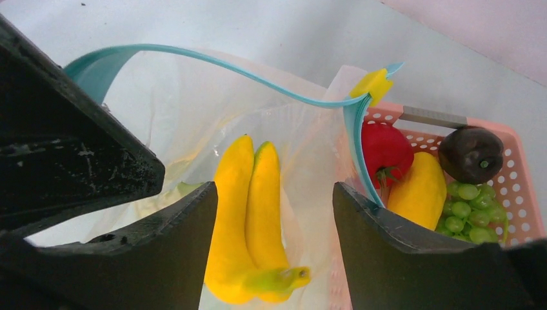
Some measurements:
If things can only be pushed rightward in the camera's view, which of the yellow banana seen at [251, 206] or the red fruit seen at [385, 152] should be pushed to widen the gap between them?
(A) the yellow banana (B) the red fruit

B

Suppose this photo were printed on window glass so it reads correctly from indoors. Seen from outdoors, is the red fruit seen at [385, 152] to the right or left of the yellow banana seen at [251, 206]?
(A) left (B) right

A

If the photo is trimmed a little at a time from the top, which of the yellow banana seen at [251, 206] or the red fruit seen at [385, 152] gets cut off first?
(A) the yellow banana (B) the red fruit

B

